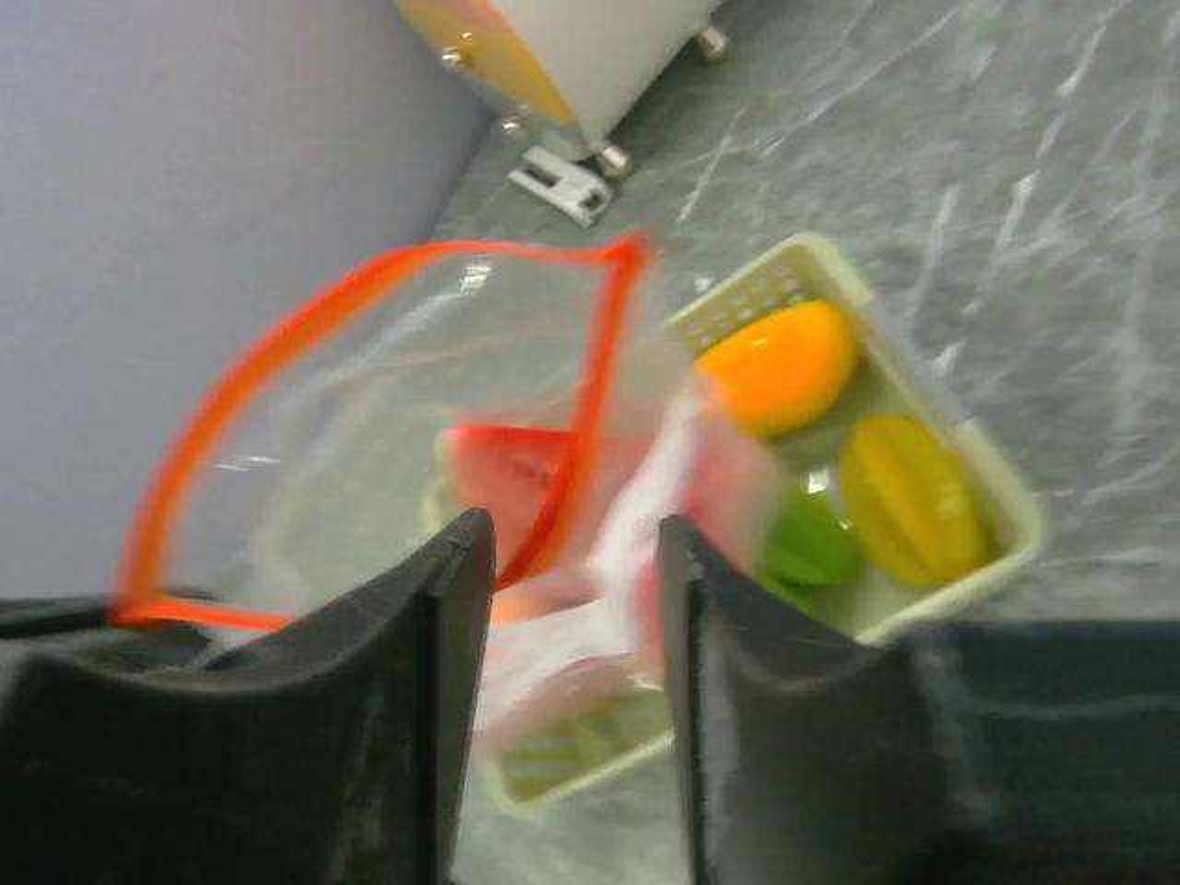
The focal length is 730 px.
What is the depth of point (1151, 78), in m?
0.413
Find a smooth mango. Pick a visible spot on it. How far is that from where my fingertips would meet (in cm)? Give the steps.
Where the fingertips would meet: at (588, 519), depth: about 14.9 cm
Smooth mango: at (784, 367), depth: about 40.9 cm
Forward = object depth - fingertip depth = 40.9 - 14.9 = 26.0 cm
Right of the fingertips: about 10.5 cm
Down from the fingertips: about -5.6 cm
Distance = sqrt(forward^2 + right^2 + down^2) = sqrt(26.0^2 + 10.5^2 + (-5.6)^2) = 28.6 cm
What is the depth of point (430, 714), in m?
0.118
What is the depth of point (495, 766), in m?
0.376
